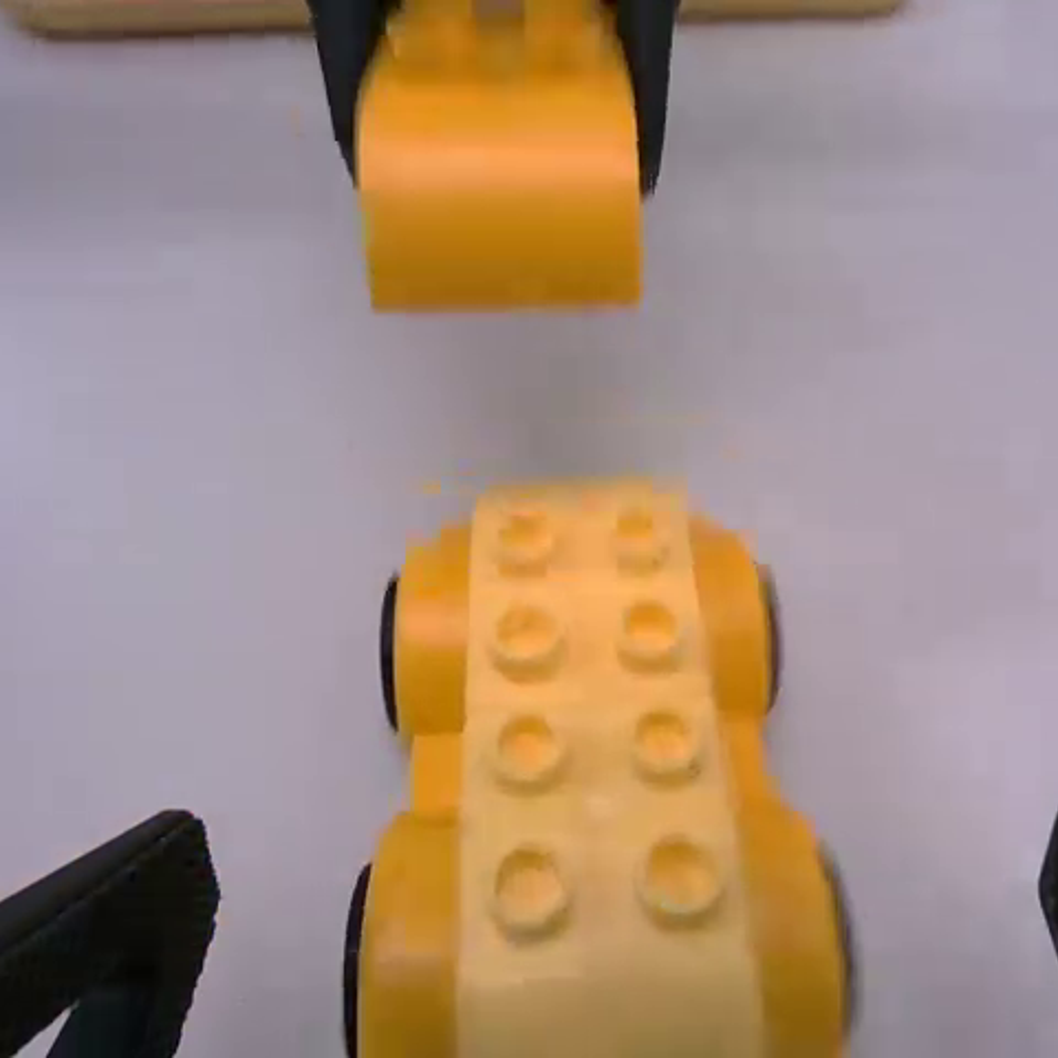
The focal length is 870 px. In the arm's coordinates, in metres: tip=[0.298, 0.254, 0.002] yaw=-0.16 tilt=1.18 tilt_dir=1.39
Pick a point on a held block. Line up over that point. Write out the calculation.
Held block: pixel (503, 197)
Where the gripper would land: (625, 865)
Error right in the image ≈ -0.016 m
Error up in the image ≈ 0.057 m
Image right, in the arm's axes = (cos(yaw), sin(yaw)) = (cos(-0.16), sin(-0.16)) = (0.987, -0.159)
Image up, in the arm's axes = (-sin(yaw), cos(yaw)) = (0.159, 0.987)
Move = error right × image right + error up × image up = -0.016 × (0.987, -0.159) + 0.057 × (0.159, 0.987) = (-0.007, 0.059) m
New position = tip + move = (0.298, 0.254) + (-0.007, 0.059) = (0.291, 0.313) m
Length of the move = √((-0.007)² + 0.059²) = 0.059 m
Lined up to begin with (within 0.02 m)? 0.059 ≥ 0.02, so no
